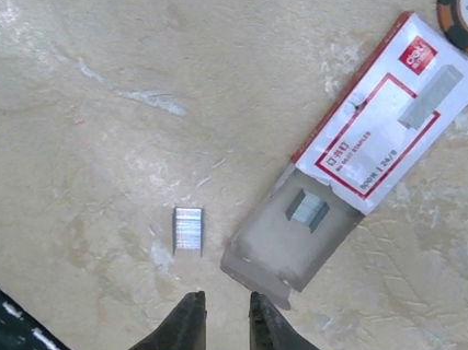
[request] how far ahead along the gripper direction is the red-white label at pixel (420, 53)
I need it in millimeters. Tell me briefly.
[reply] 84 millimeters.
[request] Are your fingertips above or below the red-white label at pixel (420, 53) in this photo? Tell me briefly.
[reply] In the photo, the fingertips are below the red-white label at pixel (420, 53).
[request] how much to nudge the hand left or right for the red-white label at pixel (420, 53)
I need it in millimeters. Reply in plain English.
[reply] For the red-white label at pixel (420, 53): 70 millimeters to the right.
